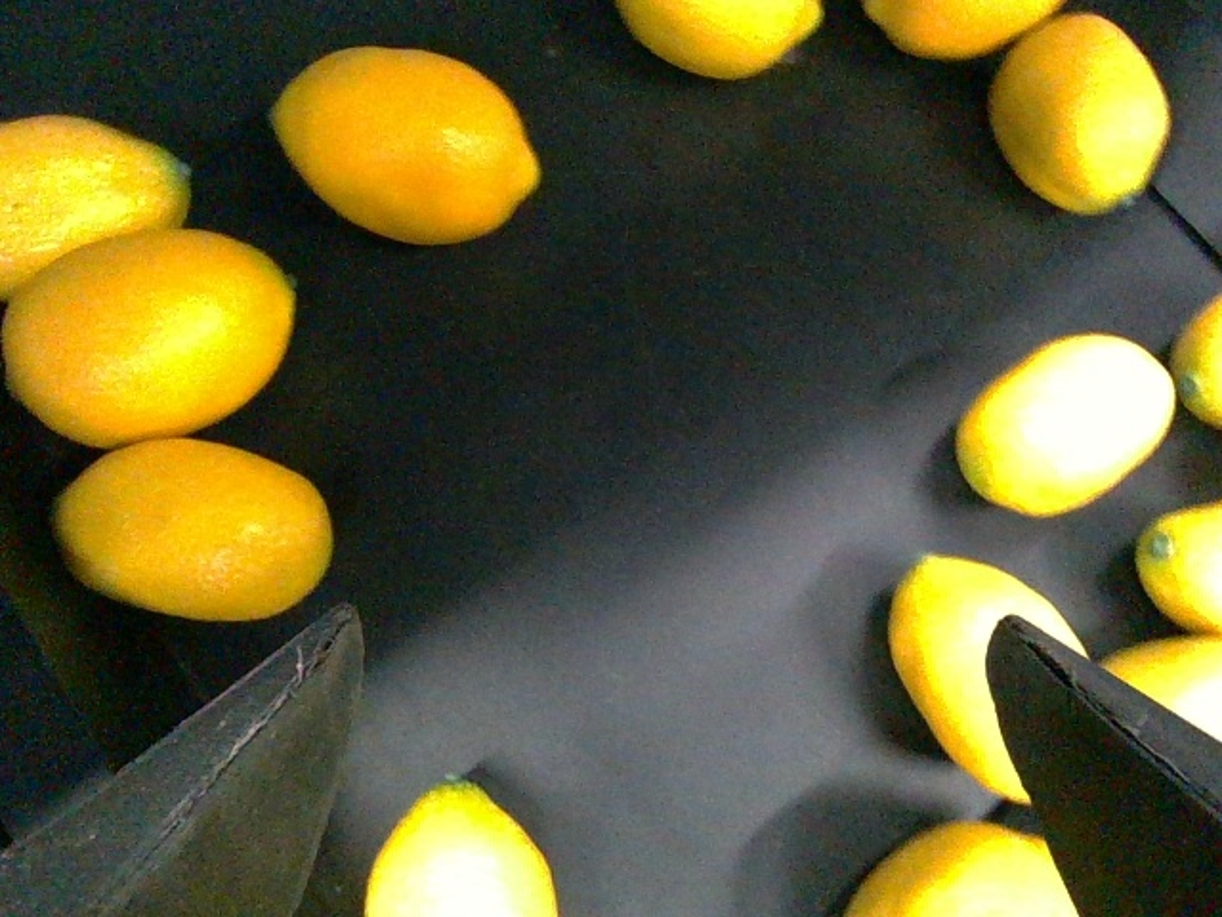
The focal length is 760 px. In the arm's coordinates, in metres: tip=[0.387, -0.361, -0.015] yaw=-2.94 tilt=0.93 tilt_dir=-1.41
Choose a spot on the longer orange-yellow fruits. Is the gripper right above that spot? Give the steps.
Longer orange-yellow fruits: pixel (151, 339)
Where the gripper would land: (603, 735)
Offset right in the picture ≈ -0.138 m
Offset up in the picture ≈ 0.101 m
Picture right, in the arm's axes = (cos(yaw), sin(yaw)) = (cos(-2.94), sin(-2.94)) = (-0.980, -0.200)
Picture up, in the arm's axes = (-sin(yaw), cos(yaw)) = (0.200, -0.980)
Move = offset right · picture right + offset up · picture up = -0.138 · (-0.980, -0.200) + 0.101 · (0.200, -0.980) = (0.155, -0.071) m
Goal = tip + move = (0.387, -0.361) + (0.155, -0.071) = (0.542, -0.432) m
Distance to move = √(0.155² + (-0.071)²) = 0.170 m
Lined up (within 0.02 m)? 0.170 ≥ 0.02, so no
